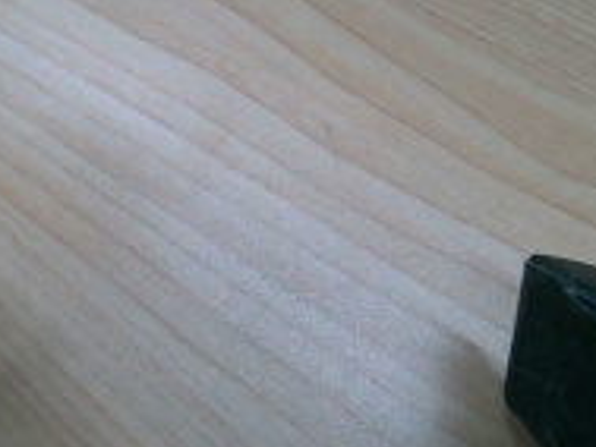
1. What's the range from the camera to the spot at (288,212) in cm? Tell me briefly.
Maybe 11.8 cm.
2. What's the range from the camera to the spot at (329,291) in cm? Tell me briefly.
Maybe 11.2 cm.
3. What's the range from the camera to the spot at (111,77) in cm? Tell me briefly.
Maybe 12.8 cm.
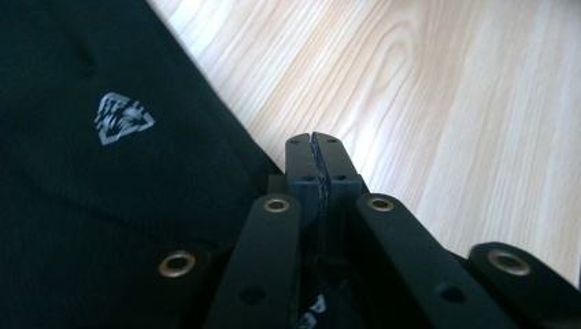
4. What's the range from the camera to the spot at (428,69) in cm? Tell me briefly.
Maybe 14.8 cm.
5. What's the range from the camera to the spot at (256,145) in cm? Tell me briefly.
Maybe 10.4 cm.
6. What's the range from the camera to the spot at (419,163) in cm? Tell me briefly.
Maybe 13.1 cm.
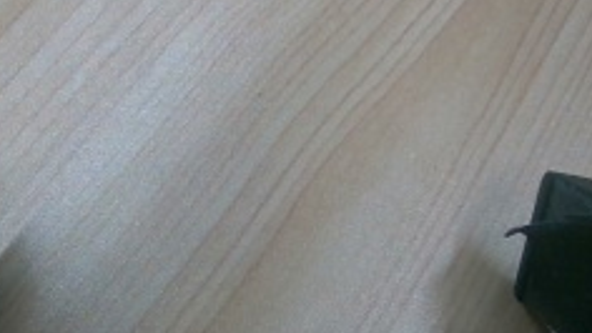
7. What's the range from the camera to the spot at (334,73) in cm? Tell me briefly.
Maybe 11.6 cm.
8. What's the range from the camera to the spot at (397,153) in cm? Tell me briefly.
Maybe 11.0 cm.
9. What's the range from the camera to the spot at (184,294) in cm? Tell me briefly.
Maybe 9.1 cm.
